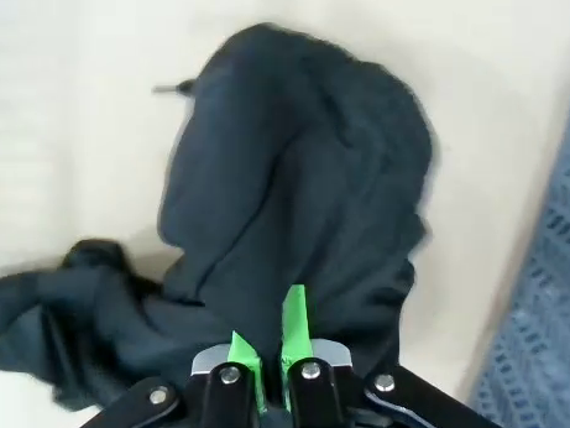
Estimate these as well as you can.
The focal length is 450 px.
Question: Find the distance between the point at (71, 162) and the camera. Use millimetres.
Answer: 266 mm.

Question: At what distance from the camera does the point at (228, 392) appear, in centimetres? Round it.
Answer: 10 cm.

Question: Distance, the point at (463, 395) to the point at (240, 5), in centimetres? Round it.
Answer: 32 cm.

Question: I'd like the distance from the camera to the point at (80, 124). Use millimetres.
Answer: 256 mm.

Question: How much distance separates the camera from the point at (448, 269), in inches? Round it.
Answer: 11 in.

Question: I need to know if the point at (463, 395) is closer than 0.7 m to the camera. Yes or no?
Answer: Yes.

